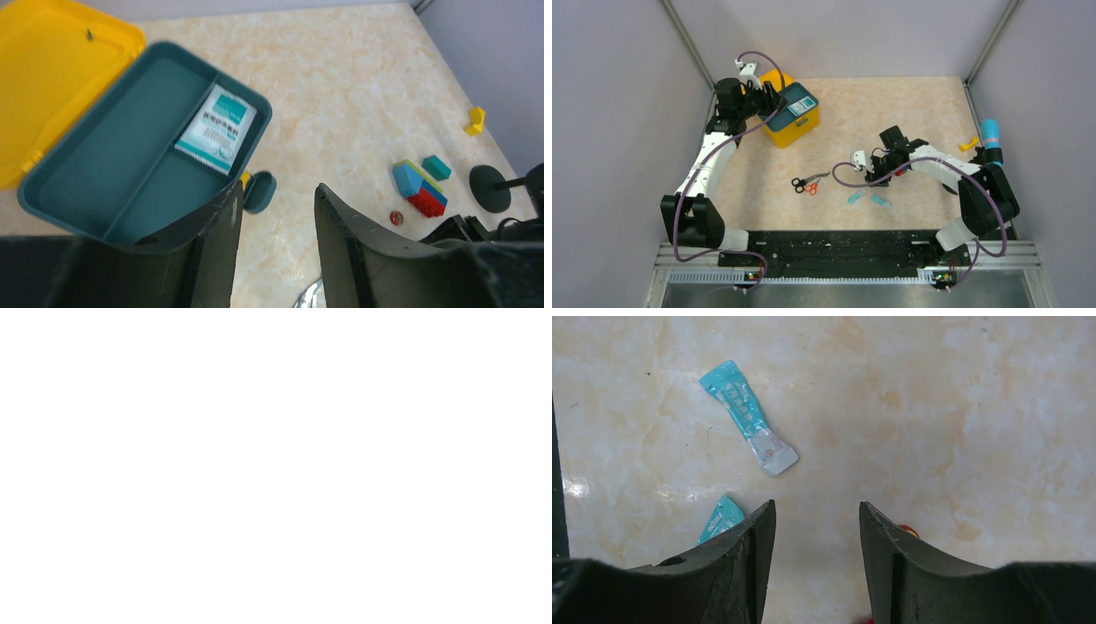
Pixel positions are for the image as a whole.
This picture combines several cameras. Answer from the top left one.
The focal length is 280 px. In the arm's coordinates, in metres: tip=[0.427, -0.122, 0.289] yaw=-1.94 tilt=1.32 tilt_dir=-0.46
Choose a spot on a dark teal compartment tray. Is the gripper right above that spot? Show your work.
Dark teal compartment tray: at (115, 160)
Where the gripper would land: (212, 245)
Gap right in the image ≈ -0.116 m
Gap up in the image ≈ 0.064 m
Image right, in the arm's axes = (cos(yaw), sin(yaw)) = (cos(-1.94), sin(-1.94)) = (-0.361, -0.933)
Image up, in the arm's axes = (-sin(yaw), cos(yaw)) = (0.933, -0.361)
Move = gap right × image right + gap up × image up = -0.116 × (-0.361, -0.933) + 0.064 × (0.933, -0.361) = (0.102, 0.085) m
Goal = tip + move = (0.427, -0.122) + (0.102, 0.085) = (0.529, -0.037) m
Length of the move = √(0.102² + 0.085²) = 0.133 m
Lined up (within 0.02 m)? 0.133 ≥ 0.02, so no
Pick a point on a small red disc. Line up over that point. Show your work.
Small red disc: at (396, 217)
Where the gripper would land: (212, 245)
Gap right in the image ≈ 0.322 m
Gap up in the image ≈ 0.060 m
Image right, in the arm's axes = (cos(yaw), sin(yaw)) = (cos(-1.94), sin(-1.94)) = (-0.361, -0.933)
Image up, in the arm's axes = (-sin(yaw), cos(yaw)) = (0.933, -0.361)
Move = gap right × image right + gap up × image up = 0.322 × (-0.361, -0.933) + 0.060 × (0.933, -0.361) = (-0.060, -0.322) m
Goal = tip + move = (0.427, -0.122) + (-0.060, -0.322) = (0.367, -0.444) m
Length of the move = √((-0.060)² + (-0.322)²) = 0.328 m
Lined up before the move (within 0.02 m)? 0.328 ≥ 0.02, so no
